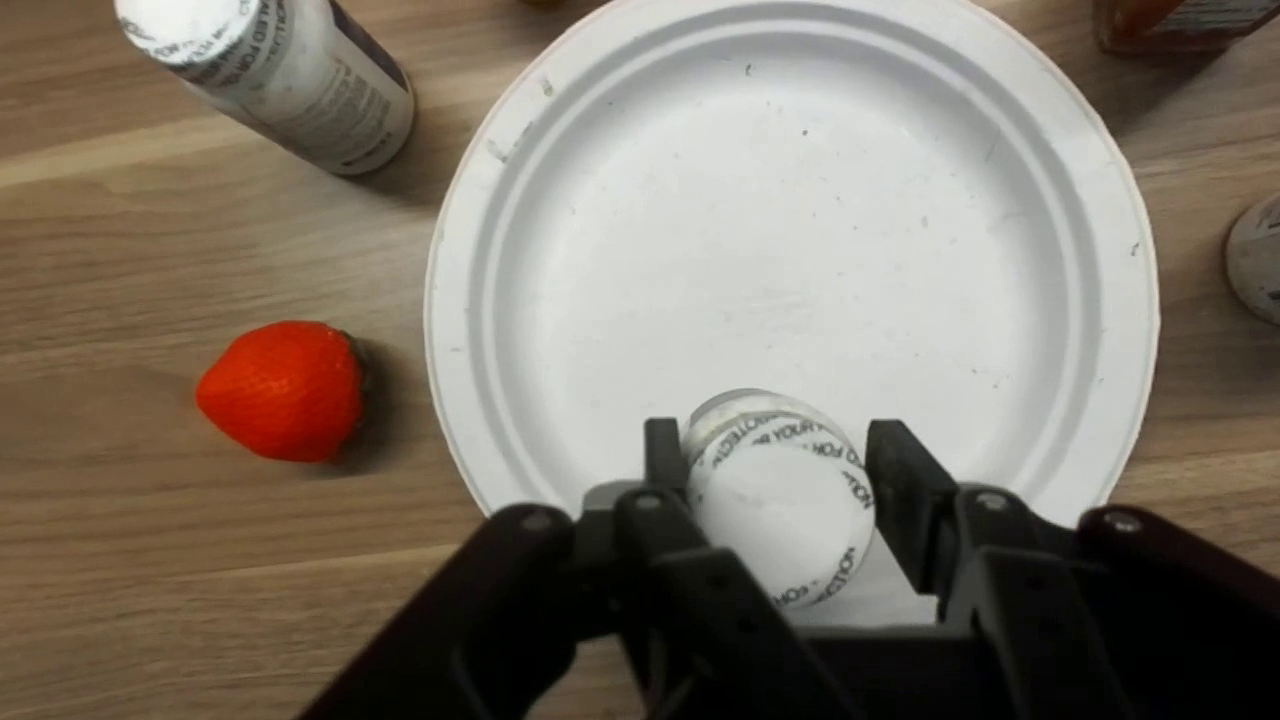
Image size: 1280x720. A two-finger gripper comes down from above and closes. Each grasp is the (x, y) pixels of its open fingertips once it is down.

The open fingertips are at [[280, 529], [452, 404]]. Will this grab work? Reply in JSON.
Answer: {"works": false, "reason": "slips"}

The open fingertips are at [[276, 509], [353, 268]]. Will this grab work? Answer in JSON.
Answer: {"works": true}

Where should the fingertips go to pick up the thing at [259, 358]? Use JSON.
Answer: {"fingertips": [[316, 491], [322, 292]]}

